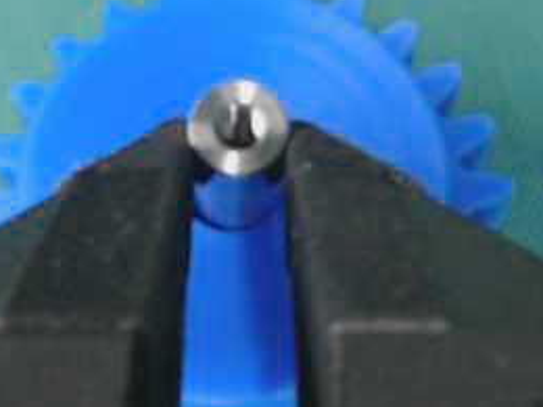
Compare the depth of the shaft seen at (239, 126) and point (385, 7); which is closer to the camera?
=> The shaft seen at (239, 126) is closer to the camera.
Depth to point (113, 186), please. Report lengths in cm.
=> 12.6 centimeters from the camera.
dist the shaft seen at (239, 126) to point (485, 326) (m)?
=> Somewhere around 0.054 meters.
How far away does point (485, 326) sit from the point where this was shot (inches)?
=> Around 3.9 inches.
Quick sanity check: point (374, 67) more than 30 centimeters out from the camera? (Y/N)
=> N
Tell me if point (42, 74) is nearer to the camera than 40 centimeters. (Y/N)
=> Y
